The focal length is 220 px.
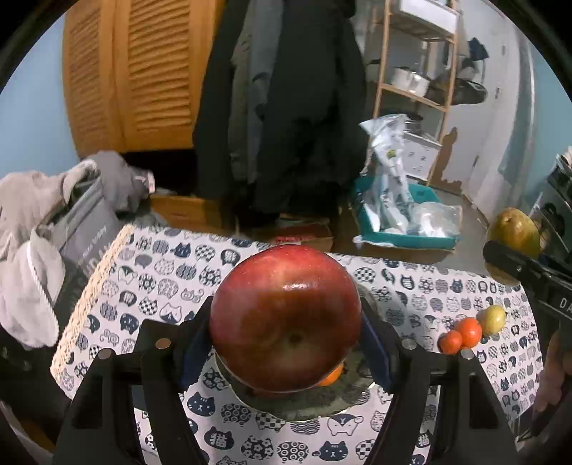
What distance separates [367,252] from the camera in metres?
0.570

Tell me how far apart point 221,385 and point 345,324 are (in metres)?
0.275

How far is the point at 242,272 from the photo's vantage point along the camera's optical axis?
0.285 ft

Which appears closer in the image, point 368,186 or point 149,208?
point 368,186

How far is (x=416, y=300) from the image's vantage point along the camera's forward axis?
363 millimetres

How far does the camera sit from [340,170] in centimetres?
58.9

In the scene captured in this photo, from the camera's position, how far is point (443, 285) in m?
0.380

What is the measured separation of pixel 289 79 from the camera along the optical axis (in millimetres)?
390

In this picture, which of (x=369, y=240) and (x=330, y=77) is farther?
(x=369, y=240)

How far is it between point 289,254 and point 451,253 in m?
0.718

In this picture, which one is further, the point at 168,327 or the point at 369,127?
the point at 369,127

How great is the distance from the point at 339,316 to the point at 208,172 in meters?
0.592

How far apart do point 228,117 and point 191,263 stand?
35.9 cm

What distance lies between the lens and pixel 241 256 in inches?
15.75

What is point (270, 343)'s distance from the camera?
0.077 m

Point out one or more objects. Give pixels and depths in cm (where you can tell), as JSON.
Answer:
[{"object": "red apple", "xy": [285, 315], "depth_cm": 7.7}, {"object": "orange fruit", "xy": [332, 375]}, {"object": "cat-print table", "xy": [150, 271], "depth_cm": 36.8}, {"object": "dark glass plate", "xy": [307, 402]}, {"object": "small yellow fruit", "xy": [493, 319]}, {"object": "bag", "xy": [47, 233]}]

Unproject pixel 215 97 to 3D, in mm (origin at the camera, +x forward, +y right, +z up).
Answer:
(446, -172, 360)

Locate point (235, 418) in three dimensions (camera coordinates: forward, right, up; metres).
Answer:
(0.223, -0.067, -0.243)
